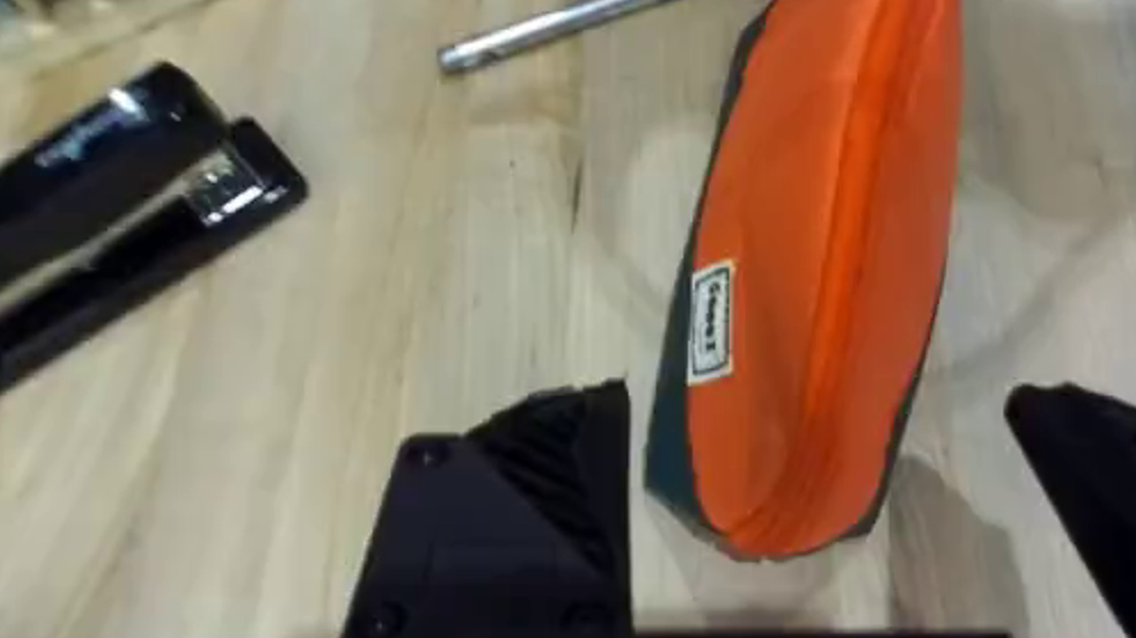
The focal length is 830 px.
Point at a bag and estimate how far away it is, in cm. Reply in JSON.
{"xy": [824, 264], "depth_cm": 21.2}
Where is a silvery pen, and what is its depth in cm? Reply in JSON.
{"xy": [590, 12], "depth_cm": 35.2}
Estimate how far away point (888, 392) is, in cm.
24.8
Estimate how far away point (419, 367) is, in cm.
29.6
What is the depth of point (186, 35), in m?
0.354
